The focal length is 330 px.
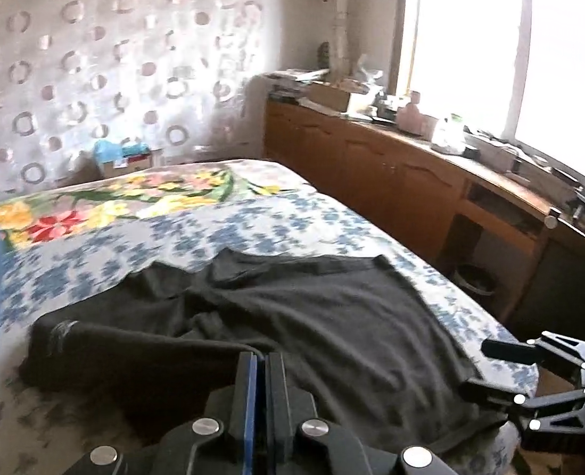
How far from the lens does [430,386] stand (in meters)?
0.24

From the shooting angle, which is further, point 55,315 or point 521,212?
point 521,212

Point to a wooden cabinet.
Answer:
[403, 176]

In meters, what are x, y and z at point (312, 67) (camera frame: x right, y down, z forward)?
(0.174, -1.275, 2.236)

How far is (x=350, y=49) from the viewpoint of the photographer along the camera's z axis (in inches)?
76.92

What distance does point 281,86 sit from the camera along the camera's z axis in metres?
2.09

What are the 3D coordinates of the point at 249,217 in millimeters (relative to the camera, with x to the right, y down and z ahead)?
(-62, -29, 481)

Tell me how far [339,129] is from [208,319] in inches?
65.38

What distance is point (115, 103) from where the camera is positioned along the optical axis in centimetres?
163.0

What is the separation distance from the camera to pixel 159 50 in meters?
1.62

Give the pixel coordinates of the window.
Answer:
(525, 49)

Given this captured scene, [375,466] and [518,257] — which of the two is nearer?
[375,466]

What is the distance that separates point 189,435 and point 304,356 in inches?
8.15

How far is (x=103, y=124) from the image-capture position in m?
1.64

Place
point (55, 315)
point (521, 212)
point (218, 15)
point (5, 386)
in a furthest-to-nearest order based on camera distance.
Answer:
point (218, 15) > point (521, 212) > point (55, 315) > point (5, 386)

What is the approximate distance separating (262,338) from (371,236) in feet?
0.89

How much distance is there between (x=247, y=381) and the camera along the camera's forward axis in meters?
0.09

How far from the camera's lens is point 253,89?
2086 mm

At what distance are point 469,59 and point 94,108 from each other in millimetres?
2140
